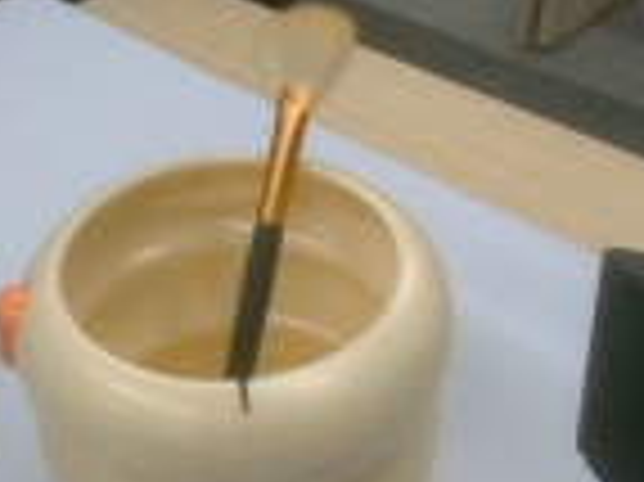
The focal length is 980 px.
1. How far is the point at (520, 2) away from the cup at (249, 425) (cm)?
The segment joining the point at (520, 2) and the cup at (249, 425) has a length of 180.5 cm.
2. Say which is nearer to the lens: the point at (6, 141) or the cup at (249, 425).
Measured from the camera, the closer of the point at (6, 141) and the cup at (249, 425) is the cup at (249, 425).
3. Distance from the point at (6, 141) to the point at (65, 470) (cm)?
Going straight from the point at (65, 470) to the point at (6, 141) covers 24.5 cm.
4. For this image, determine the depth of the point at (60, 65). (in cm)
From the lens, the point at (60, 65) is about 49.0 cm away.
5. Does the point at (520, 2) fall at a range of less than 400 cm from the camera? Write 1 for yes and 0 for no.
1
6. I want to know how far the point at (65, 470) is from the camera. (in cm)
The point at (65, 470) sits 23.2 cm from the camera.
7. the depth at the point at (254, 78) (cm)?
Along the camera's viewing axis, the point at (254, 78) is 51.1 cm out.
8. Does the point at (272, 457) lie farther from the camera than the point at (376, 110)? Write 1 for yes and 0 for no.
0
